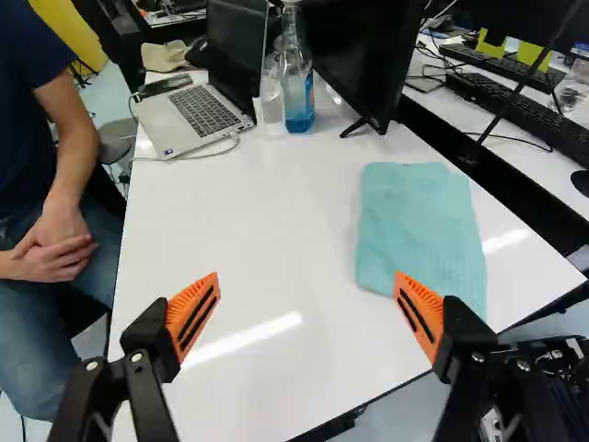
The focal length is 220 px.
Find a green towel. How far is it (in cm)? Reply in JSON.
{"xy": [419, 222], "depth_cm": 32.2}
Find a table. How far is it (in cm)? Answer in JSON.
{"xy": [249, 212], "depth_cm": 37.6}
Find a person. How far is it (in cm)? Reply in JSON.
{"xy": [60, 212], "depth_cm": 48.0}
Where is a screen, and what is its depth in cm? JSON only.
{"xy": [359, 55], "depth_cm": 42.4}
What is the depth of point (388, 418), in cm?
80.9
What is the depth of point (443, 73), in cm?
63.3
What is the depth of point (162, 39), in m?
1.089
